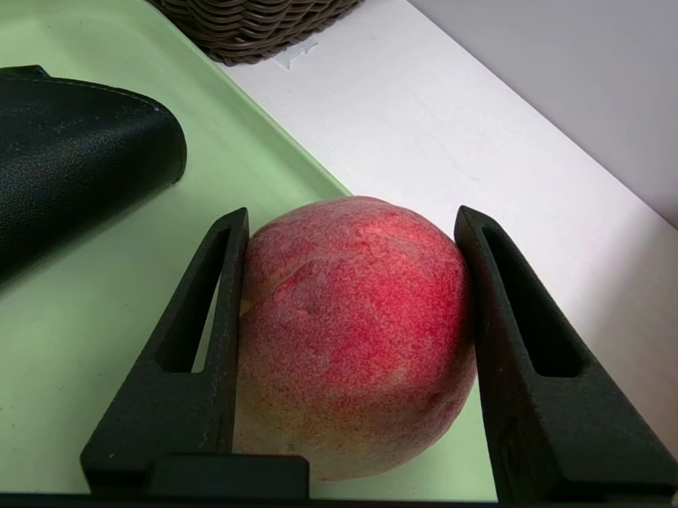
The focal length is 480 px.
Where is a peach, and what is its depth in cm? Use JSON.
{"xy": [357, 367], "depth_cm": 9.8}
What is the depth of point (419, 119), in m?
0.250
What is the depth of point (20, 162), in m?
0.122
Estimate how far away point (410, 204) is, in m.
0.217
